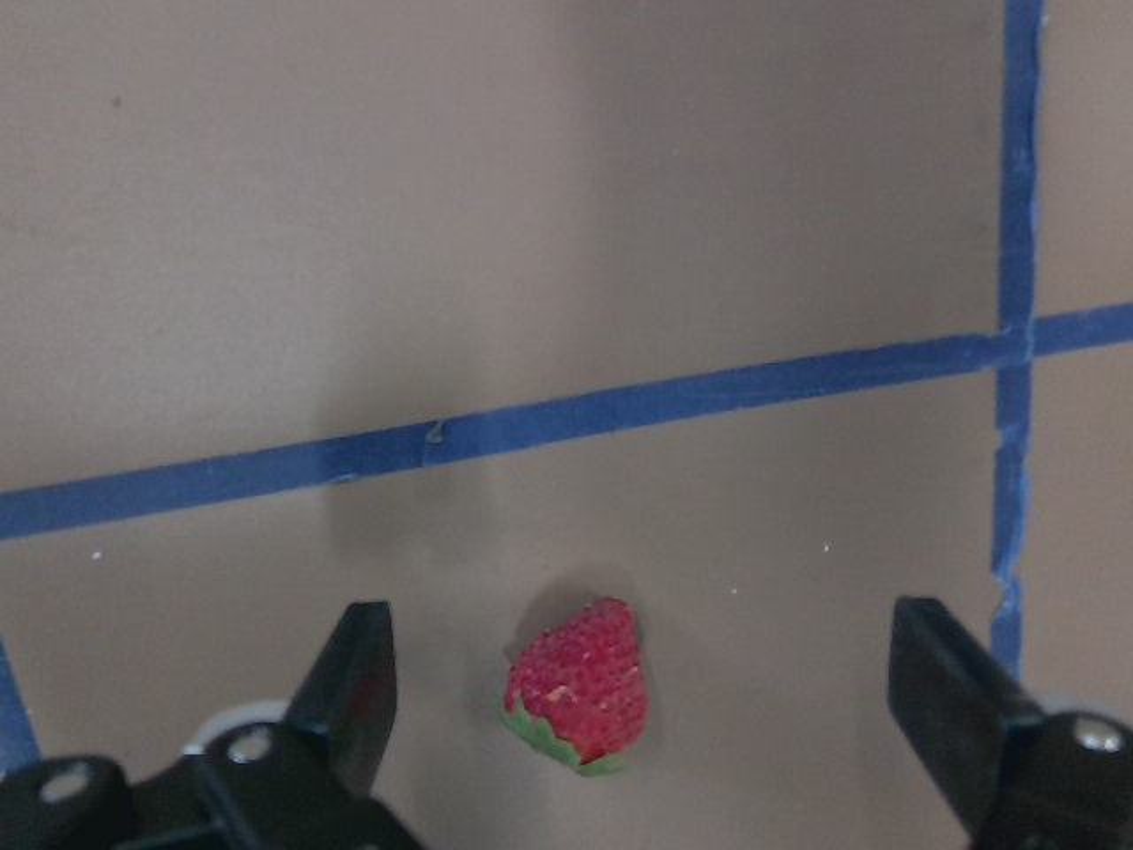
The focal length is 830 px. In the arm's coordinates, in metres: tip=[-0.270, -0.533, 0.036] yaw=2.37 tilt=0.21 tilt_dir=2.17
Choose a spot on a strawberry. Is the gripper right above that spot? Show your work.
Strawberry: pixel (576, 700)
Spot straight below the gripper: (604, 555)
Offset right in the picture ~ -0.012 m
Offset up in the picture ~ -0.020 m
Picture right, in the arm's axes = (cos(yaw), sin(yaw)) = (cos(2.37), sin(2.37)) = (-0.717, 0.697)
Picture up, in the arm's axes = (-sin(yaw), cos(yaw)) = (-0.697, -0.717)
Move = offset right * picture right + offset up * picture up = -0.012 * (-0.717, 0.697) + (-0.020) * (-0.697, -0.717) = (0.023, 0.006) m
Target = tip + move = (-0.270, -0.533) + (0.023, 0.006) = (-0.247, -0.527) m
Distance to move = sqrt(0.023**2 + 0.006**2) = 0.024 m
Lined up (within 0.02 m)? 0.024 >= 0.02, so no
